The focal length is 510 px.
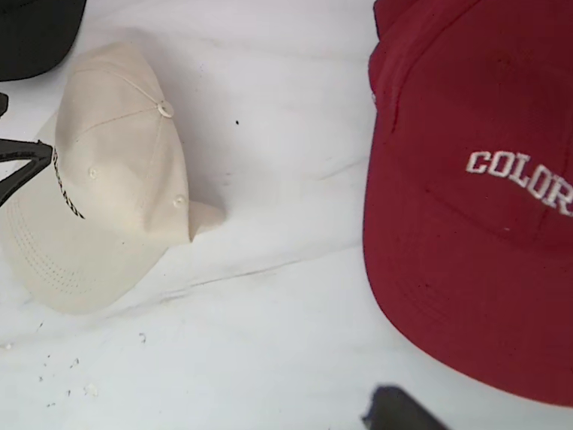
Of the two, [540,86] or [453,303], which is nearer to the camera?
[540,86]

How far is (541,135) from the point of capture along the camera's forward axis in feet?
0.931

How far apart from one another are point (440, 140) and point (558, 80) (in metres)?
0.071

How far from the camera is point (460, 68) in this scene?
0.949 ft

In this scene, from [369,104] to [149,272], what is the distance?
209 millimetres

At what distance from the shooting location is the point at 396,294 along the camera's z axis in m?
0.366

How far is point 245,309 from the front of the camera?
39.6cm

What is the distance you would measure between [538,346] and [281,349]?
0.144 m

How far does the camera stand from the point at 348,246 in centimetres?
39.1

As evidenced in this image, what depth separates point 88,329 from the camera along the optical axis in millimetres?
416

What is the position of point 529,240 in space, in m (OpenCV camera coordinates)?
(0.118, 0.009, 0.325)

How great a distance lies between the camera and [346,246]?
1.283ft

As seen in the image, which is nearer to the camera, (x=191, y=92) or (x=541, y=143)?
(x=541, y=143)

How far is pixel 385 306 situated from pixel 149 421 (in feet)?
0.624

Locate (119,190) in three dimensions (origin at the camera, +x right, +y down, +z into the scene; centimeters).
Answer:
(-11.6, -1.5, 34.0)

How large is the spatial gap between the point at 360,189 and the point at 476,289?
9.0cm

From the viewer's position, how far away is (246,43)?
0.425m

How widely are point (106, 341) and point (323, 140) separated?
0.230 metres

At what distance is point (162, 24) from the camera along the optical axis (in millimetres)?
445

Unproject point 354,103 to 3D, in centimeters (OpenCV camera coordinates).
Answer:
(4.6, -7.9, 40.3)

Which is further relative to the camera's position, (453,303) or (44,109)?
(44,109)

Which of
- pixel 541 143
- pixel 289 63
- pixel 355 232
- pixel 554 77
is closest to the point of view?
pixel 554 77

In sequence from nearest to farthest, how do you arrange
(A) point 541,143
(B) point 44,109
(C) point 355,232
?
(A) point 541,143, (C) point 355,232, (B) point 44,109
